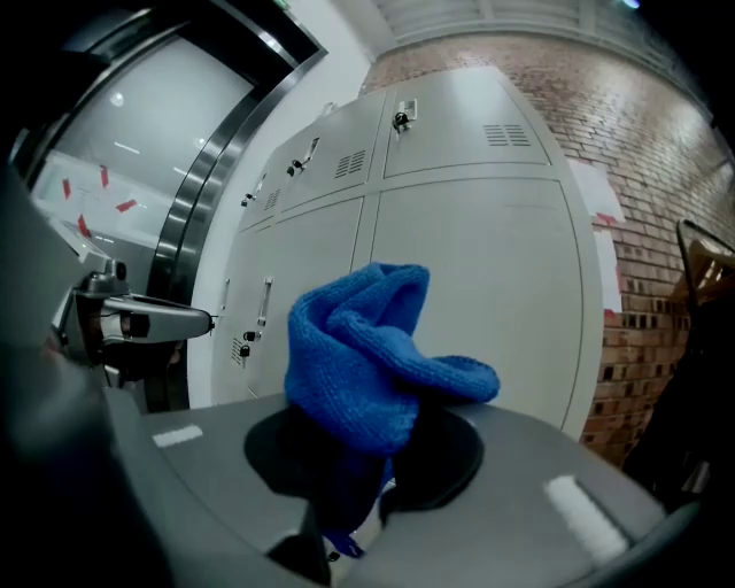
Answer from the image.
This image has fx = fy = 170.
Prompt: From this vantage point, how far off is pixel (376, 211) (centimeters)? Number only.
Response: 25.4

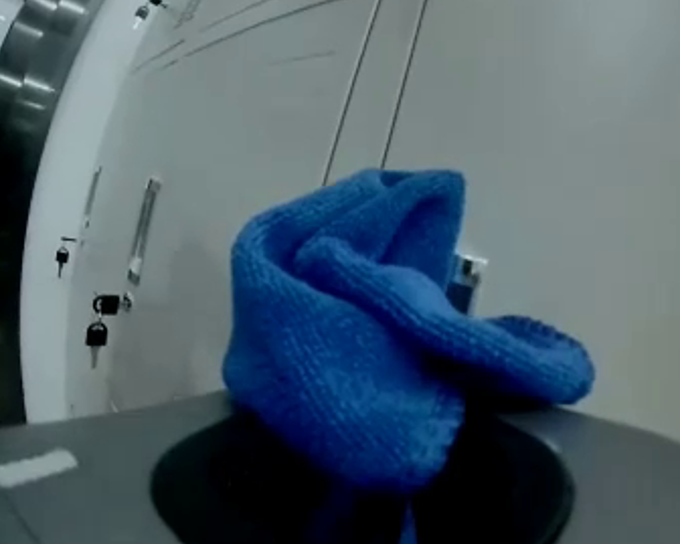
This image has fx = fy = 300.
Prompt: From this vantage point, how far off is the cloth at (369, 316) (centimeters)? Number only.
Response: 7.1

